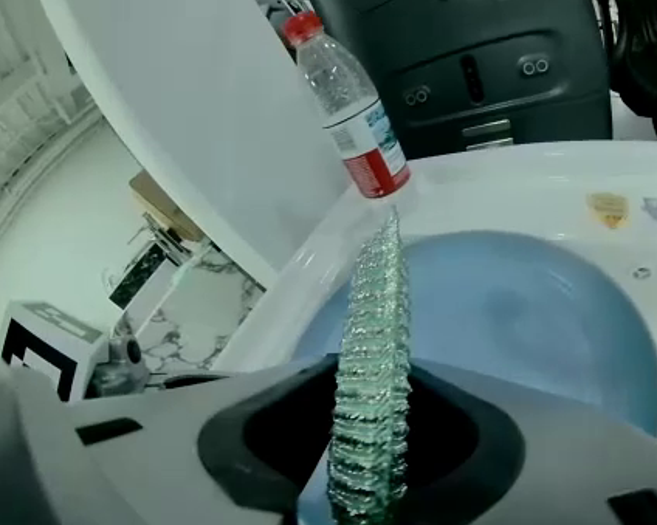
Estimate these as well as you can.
**camera to the surface at (174, 133) distance pls
Roughly is fine. Answer in a sentence.**
It's about 9 inches away.

**How far is the plate located at (546, 307) from where the picture was taken? Roughly is fine. Tell me briefly.**
Somewhere near 5 inches.

**Compared with the surface at (213, 268), is the surface at (474, 154) closer to the camera? Answer yes or no.**
yes

**need distance the plate located at (546, 307) to the surface at (423, 251)
Roughly is fine. Answer in a sentence.**
It's about 5 inches.

**Camera distance of the surface at (423, 251)? Roughly is fine. Tell me briefly.**
8 inches, roughly.

